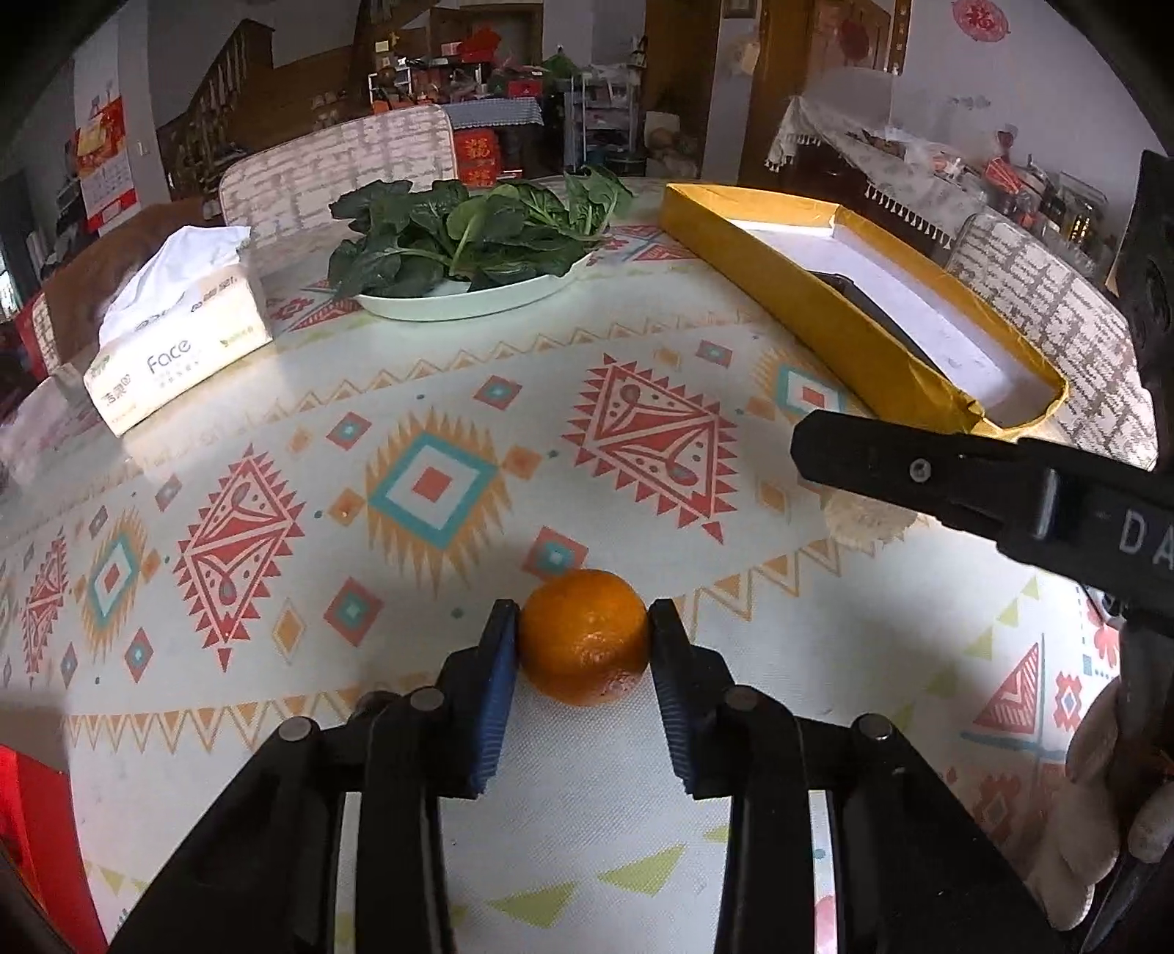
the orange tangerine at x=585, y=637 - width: 3cm
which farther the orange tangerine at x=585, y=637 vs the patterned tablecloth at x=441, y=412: the patterned tablecloth
